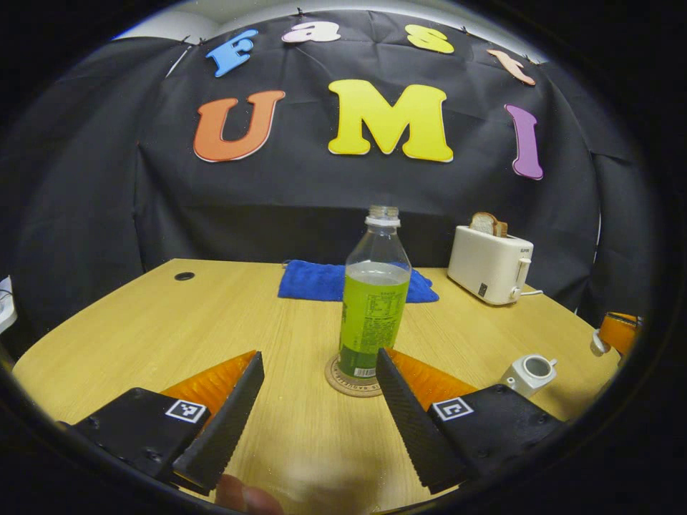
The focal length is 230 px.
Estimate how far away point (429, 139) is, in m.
0.430
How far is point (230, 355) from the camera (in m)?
0.239
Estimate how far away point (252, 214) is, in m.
0.544
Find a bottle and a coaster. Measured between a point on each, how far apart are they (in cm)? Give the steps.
Bottle: pixel (374, 305), depth ≈ 16.8 cm
Coaster: pixel (338, 380), depth ≈ 20.6 cm
Offset in the image plane ≈ 10.6 cm
Depth offset = 20.6 − 16.8 = 3.8 cm
Straight-line distance = √(offset in the image plane² + depth offset²) = √(10.6² + 3.8²) = 11.3 cm
